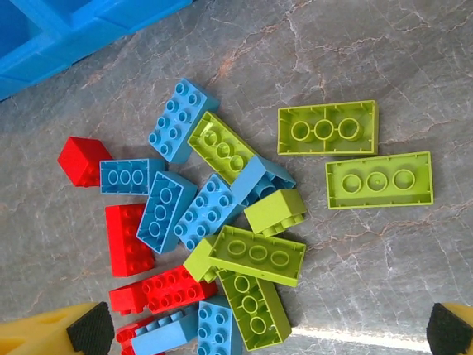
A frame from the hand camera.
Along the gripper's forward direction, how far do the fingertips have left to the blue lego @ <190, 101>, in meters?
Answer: 0.195
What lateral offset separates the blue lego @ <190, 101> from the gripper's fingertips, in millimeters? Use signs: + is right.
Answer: -62
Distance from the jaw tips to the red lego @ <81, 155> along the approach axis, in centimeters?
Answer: 22.0
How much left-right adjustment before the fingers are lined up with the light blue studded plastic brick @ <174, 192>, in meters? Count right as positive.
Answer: -0.078
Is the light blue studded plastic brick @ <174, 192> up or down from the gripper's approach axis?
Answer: down
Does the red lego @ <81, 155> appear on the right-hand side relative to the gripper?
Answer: No
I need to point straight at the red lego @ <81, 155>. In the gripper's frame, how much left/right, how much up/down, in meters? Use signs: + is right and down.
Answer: -0.176, 0.025
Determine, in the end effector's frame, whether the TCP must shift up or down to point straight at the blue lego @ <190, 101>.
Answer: up
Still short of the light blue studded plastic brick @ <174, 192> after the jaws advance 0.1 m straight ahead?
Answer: Yes
